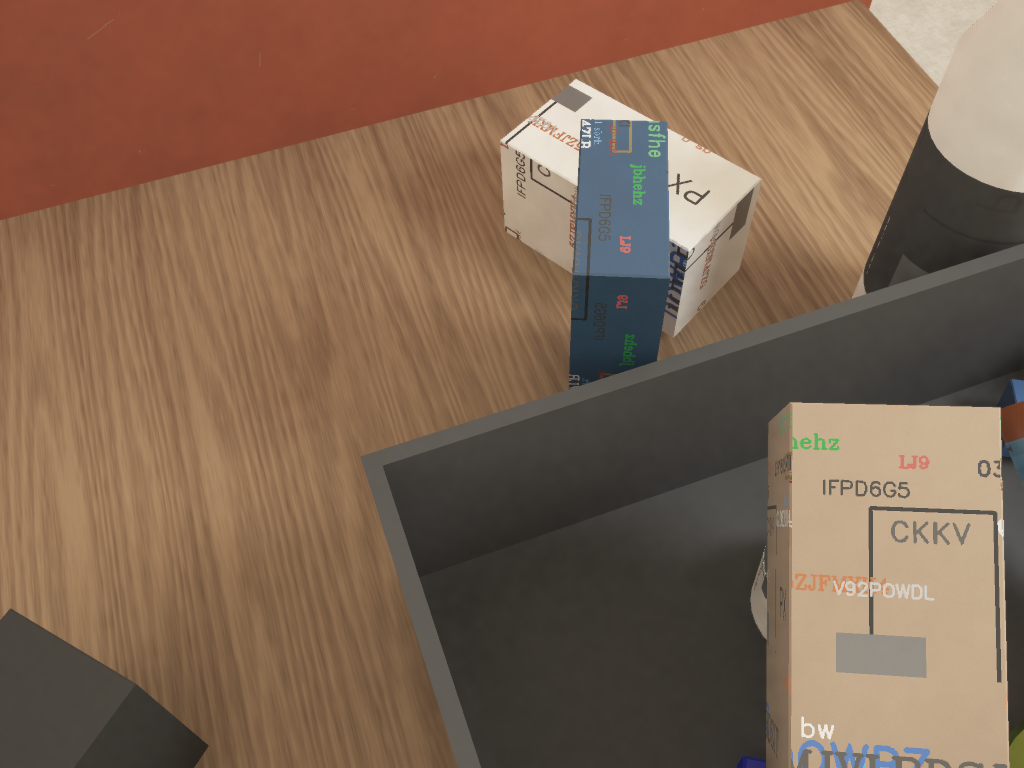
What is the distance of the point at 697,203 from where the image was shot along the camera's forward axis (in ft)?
1.719

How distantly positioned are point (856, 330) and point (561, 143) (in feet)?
0.664

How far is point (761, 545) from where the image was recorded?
0.494 m

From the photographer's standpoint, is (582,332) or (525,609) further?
(525,609)

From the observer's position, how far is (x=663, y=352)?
1.853ft

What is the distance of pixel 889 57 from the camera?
701mm

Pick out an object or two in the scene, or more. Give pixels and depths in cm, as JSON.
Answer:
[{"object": "box", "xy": [619, 248], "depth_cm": 38.6}]

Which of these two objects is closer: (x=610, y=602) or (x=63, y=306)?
(x=610, y=602)

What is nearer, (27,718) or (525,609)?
(27,718)

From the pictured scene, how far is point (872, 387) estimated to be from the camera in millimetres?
497

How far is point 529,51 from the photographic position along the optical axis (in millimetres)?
674

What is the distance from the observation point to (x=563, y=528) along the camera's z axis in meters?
0.502

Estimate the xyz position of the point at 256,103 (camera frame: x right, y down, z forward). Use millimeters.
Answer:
(-165, -181, 633)

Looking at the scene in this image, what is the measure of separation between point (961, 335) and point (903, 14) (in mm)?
1600

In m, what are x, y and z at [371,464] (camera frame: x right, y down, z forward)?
(-0.056, 0.032, 0.393)

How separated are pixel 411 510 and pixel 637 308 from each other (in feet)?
0.436

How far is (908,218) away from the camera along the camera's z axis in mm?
475

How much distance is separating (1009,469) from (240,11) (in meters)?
0.501
